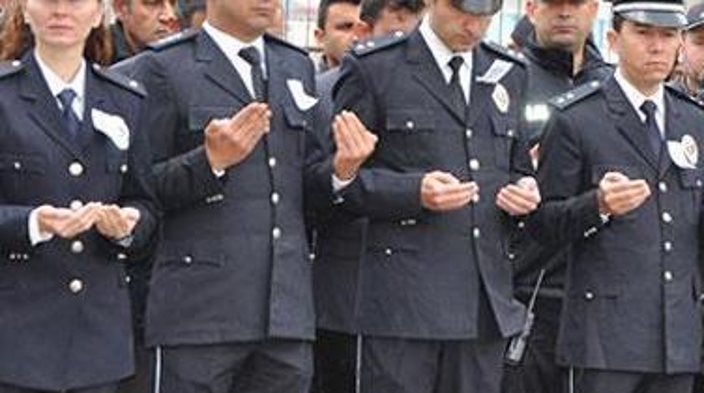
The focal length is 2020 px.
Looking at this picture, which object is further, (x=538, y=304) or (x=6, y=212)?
(x=538, y=304)

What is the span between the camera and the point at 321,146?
645cm

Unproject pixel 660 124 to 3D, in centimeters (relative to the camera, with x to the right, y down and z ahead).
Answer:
(103, -24, 673)

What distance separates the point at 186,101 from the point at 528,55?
1815 millimetres

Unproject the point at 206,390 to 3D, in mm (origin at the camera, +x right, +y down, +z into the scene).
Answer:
(-437, 585, 6127)

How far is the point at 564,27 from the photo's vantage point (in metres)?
7.36

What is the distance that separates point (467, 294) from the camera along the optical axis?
638 centimetres

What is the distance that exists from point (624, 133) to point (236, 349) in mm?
1510

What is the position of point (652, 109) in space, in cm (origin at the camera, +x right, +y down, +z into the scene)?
(101, -29, 673)

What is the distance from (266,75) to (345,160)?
39 cm

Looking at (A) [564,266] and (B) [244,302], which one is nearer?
(B) [244,302]

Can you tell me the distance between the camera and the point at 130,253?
19.3 feet

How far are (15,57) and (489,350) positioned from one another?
1753mm

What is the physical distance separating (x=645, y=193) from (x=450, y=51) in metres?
0.78

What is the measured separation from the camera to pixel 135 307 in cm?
666

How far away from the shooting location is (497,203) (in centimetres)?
646

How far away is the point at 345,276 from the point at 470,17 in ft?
3.08

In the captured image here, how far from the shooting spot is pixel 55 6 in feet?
19.4

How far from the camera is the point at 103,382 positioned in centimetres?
589

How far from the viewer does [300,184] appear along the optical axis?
6.32 meters

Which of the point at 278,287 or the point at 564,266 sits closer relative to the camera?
the point at 278,287
